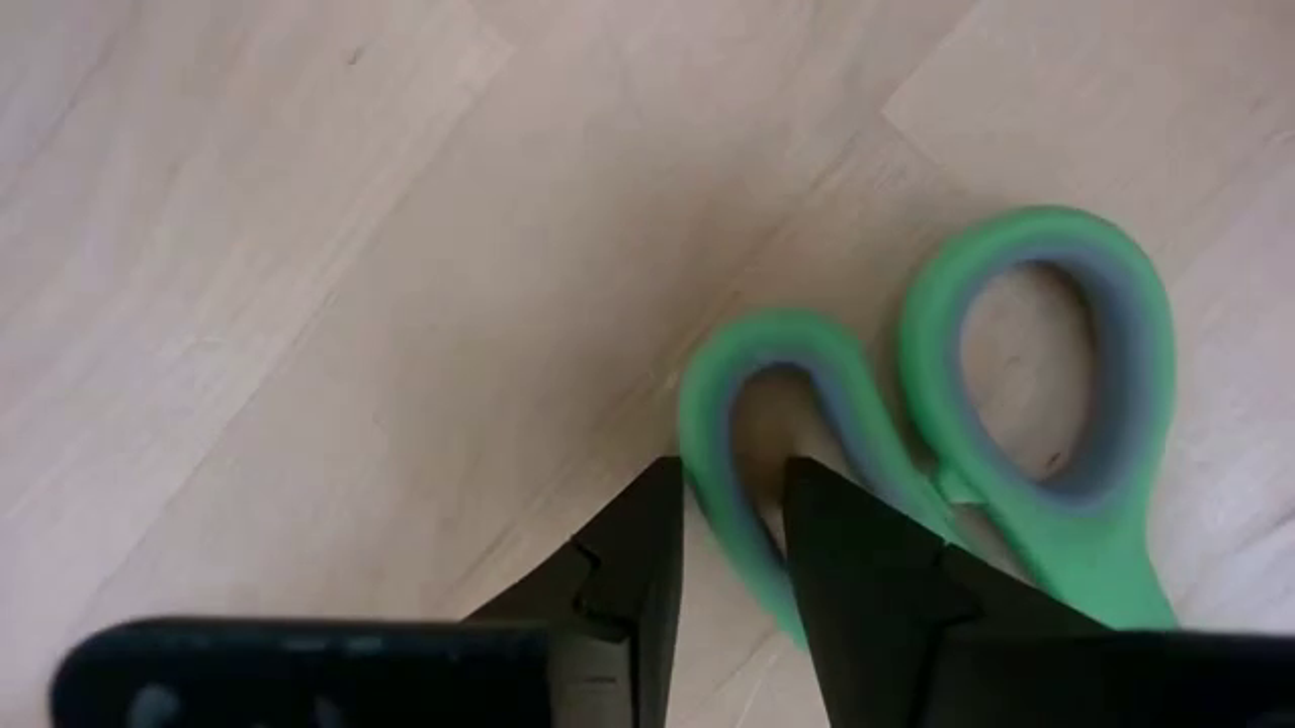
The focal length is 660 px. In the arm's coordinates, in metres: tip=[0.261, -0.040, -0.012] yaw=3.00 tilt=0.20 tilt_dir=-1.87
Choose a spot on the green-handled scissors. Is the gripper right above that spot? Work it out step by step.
Green-handled scissors: pixel (1067, 518)
Going straight down, the gripper lands at: (714, 486)
Offset right in the picture ≈ 0.053 m
Offset up in the picture ≈ -0.003 m
Picture right, in the arm's axes = (cos(yaw), sin(yaw)) = (cos(3.00), sin(3.00)) = (-0.990, 0.141)
Picture up, in the arm's axes = (-sin(yaw), cos(yaw)) = (-0.141, -0.990)
Move = offset right × picture right + offset up × picture up = 0.053 × (-0.990, 0.141) + (-0.003) × (-0.141, -0.990) = (-0.052, 0.010) m
New position = tip + move = (0.261, -0.040) + (-0.052, 0.010) = (0.209, -0.030) m
Length of the move = √((-0.052)² + 0.010²) = 0.053 m
Lined up (within 0.02 m)? 0.053 ≥ 0.02, so no
